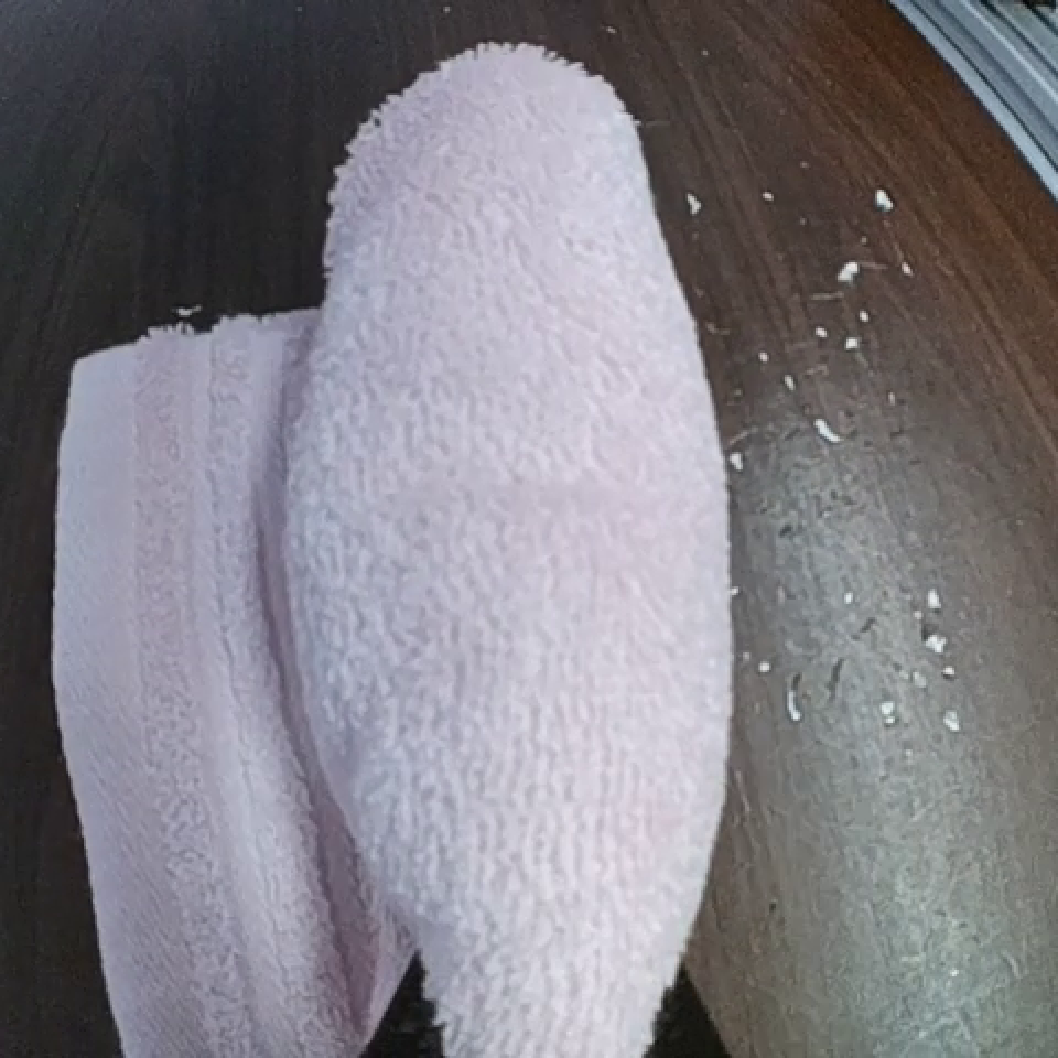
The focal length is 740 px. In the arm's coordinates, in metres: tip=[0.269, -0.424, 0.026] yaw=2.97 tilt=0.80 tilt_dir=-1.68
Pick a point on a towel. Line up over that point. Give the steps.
Towel: at (395, 600)
Going straight down, the gripper lands at: (555, 918)
Offset right in the picture ≈ -0.012 m
Offset up in the picture ≈ 0.036 m
Picture right, in the arm's axes = (cos(yaw), sin(yaw)) = (cos(2.97), sin(2.97)) = (-0.985, 0.171)
Picture up, in the arm's axes = (-sin(yaw), cos(yaw)) = (-0.171, -0.985)
Move = offset right × picture right + offset up × picture up = -0.012 × (-0.985, 0.171) + 0.036 × (-0.171, -0.985) = (0.006, -0.038) m
New position = tip + move = (0.269, -0.424) + (0.006, -0.038) = (0.275, -0.462) m
Length of the move = √(0.006² + (-0.038)²) = 0.038 m
Lined up before moving (within 0.02 m)? 0.038 ≥ 0.02, so no
